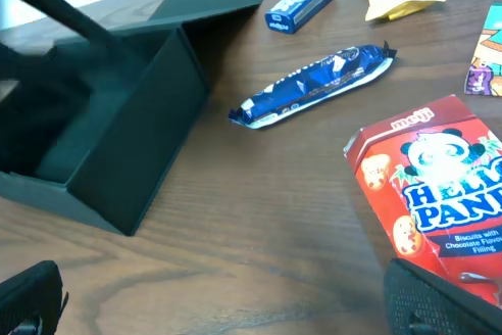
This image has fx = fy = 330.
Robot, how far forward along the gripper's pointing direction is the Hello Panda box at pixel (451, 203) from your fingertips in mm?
Roughly 70 millimeters
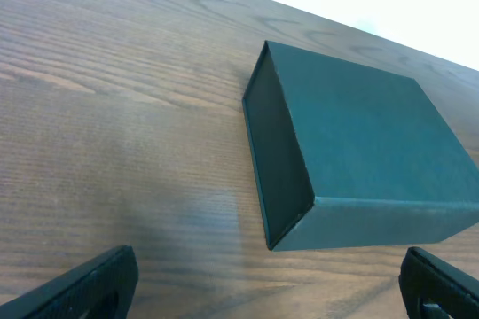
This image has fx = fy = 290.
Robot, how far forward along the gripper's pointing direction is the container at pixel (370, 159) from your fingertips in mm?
Roughly 130 millimeters
